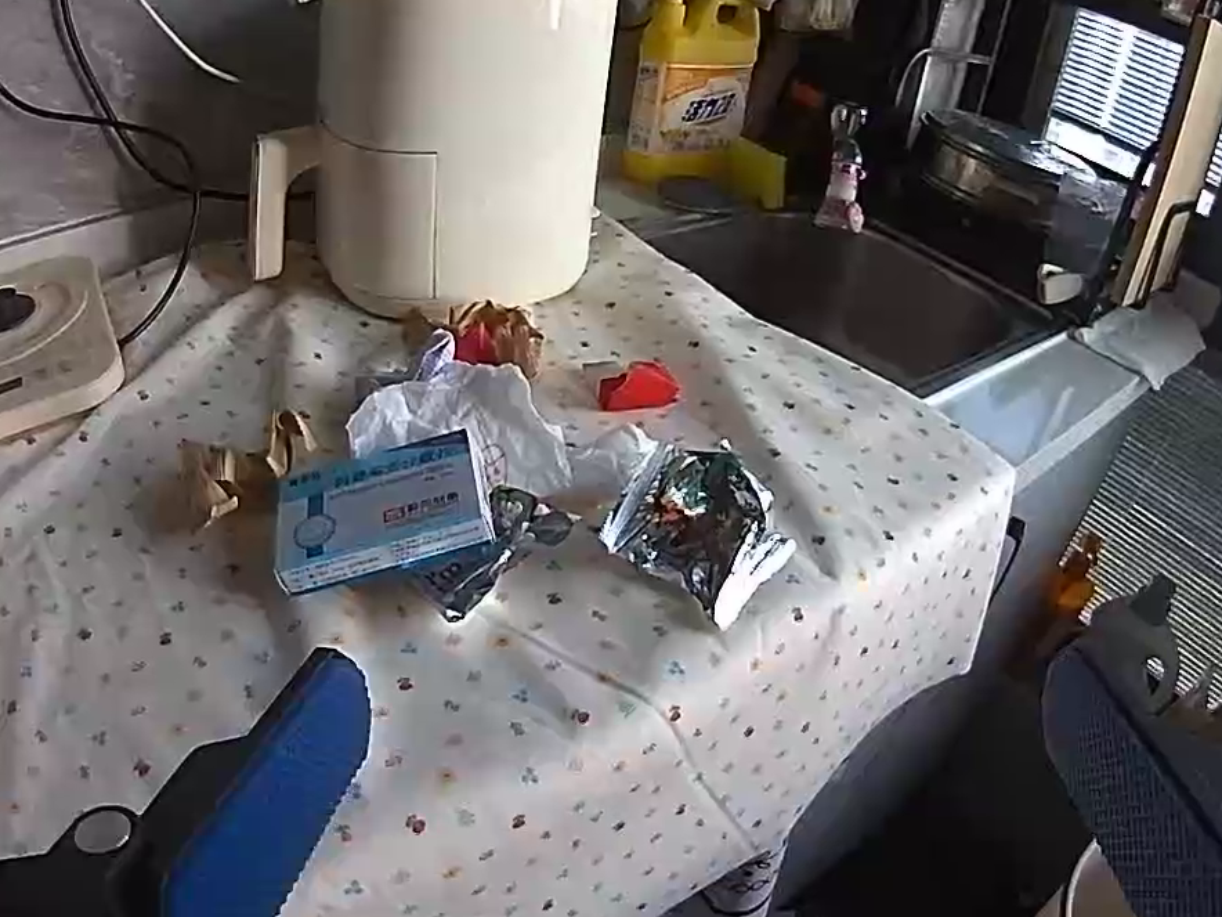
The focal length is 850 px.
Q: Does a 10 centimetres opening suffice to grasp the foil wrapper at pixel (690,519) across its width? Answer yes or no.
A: Yes.
